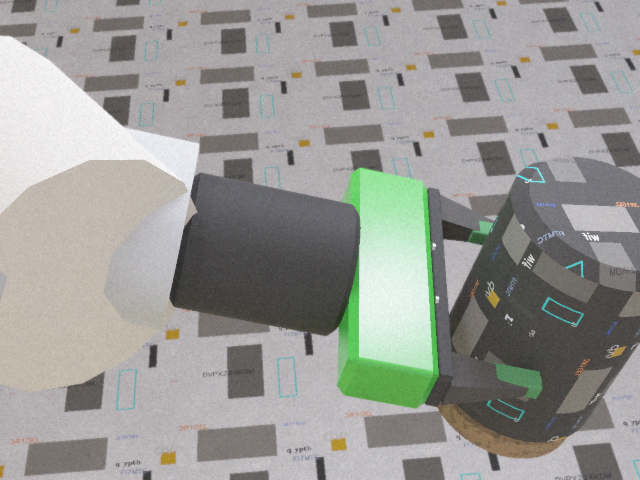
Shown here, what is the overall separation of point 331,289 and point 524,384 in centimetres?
9.2

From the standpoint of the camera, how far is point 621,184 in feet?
1.560

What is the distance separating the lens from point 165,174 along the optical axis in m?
0.428

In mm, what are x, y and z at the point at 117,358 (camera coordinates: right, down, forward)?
(-88, 51, 467)

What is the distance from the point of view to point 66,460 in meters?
1.649

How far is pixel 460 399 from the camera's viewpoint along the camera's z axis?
453 mm

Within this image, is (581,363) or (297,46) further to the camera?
(297,46)

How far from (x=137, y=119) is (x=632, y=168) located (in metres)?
1.035

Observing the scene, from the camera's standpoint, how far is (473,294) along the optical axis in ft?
1.594

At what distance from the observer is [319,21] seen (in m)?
2.614

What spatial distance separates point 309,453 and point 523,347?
3.991ft

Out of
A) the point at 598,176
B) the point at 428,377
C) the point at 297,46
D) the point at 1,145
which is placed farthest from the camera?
the point at 297,46

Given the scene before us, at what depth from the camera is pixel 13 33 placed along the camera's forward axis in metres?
2.611

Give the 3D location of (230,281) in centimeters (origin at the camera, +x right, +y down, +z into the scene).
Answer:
(-3.8, 1.7, 45.4)

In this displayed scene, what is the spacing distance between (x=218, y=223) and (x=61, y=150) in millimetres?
76

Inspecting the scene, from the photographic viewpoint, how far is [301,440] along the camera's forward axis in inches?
65.55

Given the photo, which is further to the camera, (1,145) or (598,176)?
(598,176)

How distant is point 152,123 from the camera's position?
2312 millimetres

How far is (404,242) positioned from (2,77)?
0.619ft

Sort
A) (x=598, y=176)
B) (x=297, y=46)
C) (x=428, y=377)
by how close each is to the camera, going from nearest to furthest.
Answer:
(x=428, y=377), (x=598, y=176), (x=297, y=46)

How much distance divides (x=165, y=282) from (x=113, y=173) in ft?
0.176

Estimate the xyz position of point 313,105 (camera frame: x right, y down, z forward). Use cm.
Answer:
(-1.4, -29.2, 234.6)
